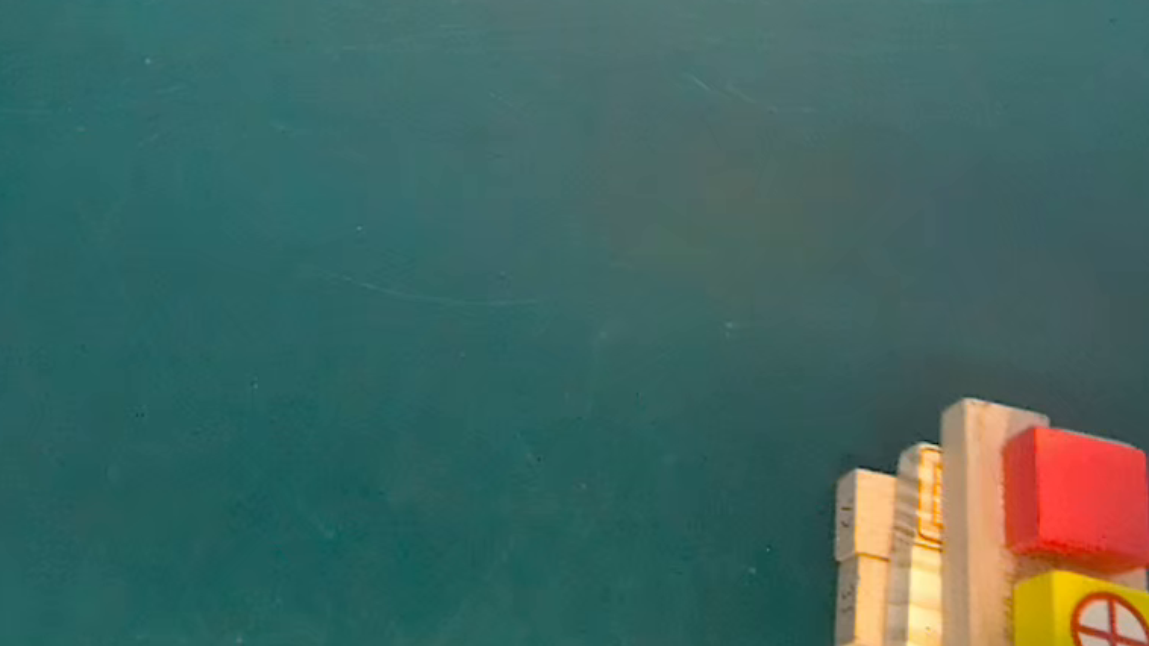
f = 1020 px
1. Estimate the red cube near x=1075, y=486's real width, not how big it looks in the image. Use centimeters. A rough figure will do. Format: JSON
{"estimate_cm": 4}
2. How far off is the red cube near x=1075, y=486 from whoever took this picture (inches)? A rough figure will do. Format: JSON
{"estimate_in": 10}
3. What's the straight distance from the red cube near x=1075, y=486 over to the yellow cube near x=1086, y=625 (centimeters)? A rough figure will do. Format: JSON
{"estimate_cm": 3}
